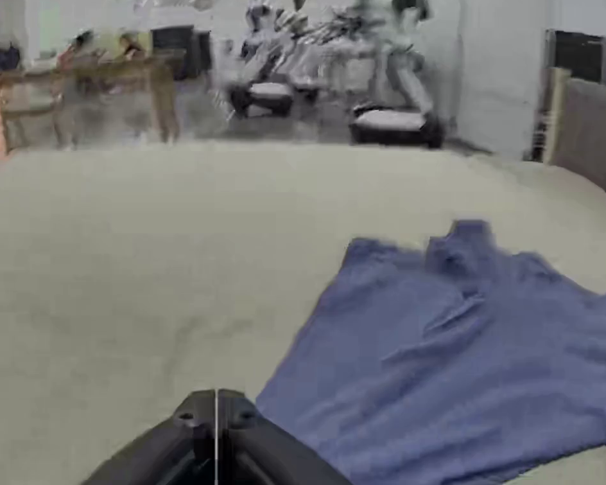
Q1. Less than 1000 mm from the camera: is that where the spot at (412, 90) is?
A1. no

Q2. How far into the scene is the spot at (251, 96), counting from the camera (mm)? Use a full sentence.
A2. The distance between the lens and the spot at (251, 96) is 3507 mm.

Q3. Could you estimate how far the spot at (138, 379) is from the camera (mm)? Use a full sentence.
A3. The camera is separated from the spot at (138, 379) by 289 mm.

Q4. Which one's nearer, the spot at (11, 370) or the spot at (470, 270)? Use a full sentence.
A4. The spot at (11, 370) and the spot at (470, 270) differ in depth, and the closer of them is the spot at (11, 370).

